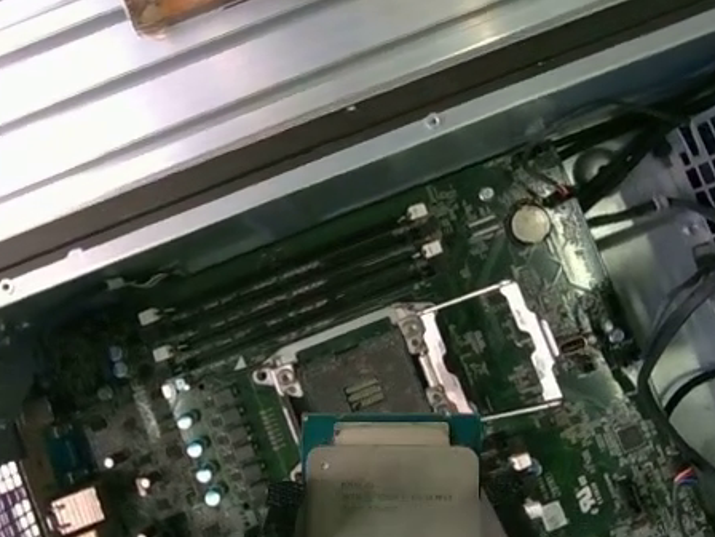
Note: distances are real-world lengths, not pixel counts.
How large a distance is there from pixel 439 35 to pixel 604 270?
16.2 centimetres

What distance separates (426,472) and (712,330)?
0.264 meters

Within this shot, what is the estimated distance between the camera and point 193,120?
0.366m

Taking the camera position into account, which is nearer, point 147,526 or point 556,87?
point 556,87

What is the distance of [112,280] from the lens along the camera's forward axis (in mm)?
293

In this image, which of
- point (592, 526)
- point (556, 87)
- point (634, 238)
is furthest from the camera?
point (634, 238)

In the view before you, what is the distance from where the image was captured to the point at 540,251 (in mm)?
337

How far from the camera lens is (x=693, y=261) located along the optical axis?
0.349 m

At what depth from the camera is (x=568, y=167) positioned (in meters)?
0.358

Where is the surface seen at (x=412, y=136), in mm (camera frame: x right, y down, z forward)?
(16, -39, 189)

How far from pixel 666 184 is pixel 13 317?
33.8 centimetres

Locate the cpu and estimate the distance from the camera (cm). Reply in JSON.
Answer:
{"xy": [390, 525], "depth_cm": 15.3}

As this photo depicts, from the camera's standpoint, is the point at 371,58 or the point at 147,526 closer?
the point at 147,526

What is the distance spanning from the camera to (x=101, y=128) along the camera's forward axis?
1.202ft

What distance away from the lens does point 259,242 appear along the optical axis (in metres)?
0.329

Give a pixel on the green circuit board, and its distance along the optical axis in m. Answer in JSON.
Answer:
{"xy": [615, 435], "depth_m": 0.331}

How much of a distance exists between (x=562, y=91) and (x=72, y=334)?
27.3cm

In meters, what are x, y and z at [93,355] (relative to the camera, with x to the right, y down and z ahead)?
(-0.141, 0.046, 0.337)

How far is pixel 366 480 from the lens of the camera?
0.154 meters
